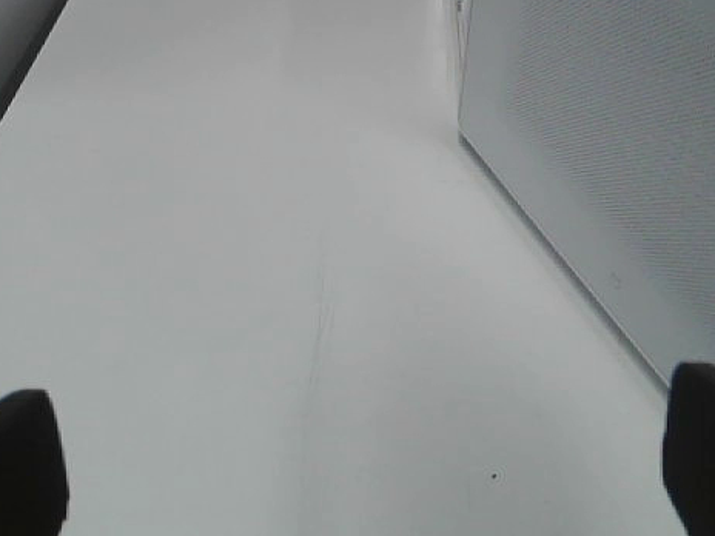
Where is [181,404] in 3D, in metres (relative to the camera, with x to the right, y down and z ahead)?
(-0.096, 0.074, 0.418)

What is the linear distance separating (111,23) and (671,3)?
1.643 feet

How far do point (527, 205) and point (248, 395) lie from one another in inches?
8.48

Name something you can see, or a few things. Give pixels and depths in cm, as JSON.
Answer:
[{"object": "microwave", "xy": [678, 140], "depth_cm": 33.7}]

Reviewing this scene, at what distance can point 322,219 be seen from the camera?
1.662 ft

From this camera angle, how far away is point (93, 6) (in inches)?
26.87

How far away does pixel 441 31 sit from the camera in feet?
2.124

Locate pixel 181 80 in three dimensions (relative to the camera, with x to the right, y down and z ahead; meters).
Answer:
(-0.141, -0.150, 0.609)

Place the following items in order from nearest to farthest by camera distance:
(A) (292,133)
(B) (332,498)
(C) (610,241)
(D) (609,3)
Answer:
(D) (609,3) < (B) (332,498) < (C) (610,241) < (A) (292,133)

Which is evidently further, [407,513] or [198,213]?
[198,213]

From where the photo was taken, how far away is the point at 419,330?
44.7cm

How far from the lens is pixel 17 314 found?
46.0 centimetres

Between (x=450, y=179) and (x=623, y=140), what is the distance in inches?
6.65

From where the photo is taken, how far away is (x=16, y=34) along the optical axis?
0.663 meters

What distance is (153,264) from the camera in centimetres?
48.4

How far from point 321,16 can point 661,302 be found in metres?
0.411

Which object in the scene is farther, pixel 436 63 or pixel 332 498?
pixel 436 63

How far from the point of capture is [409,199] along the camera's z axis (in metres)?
0.518
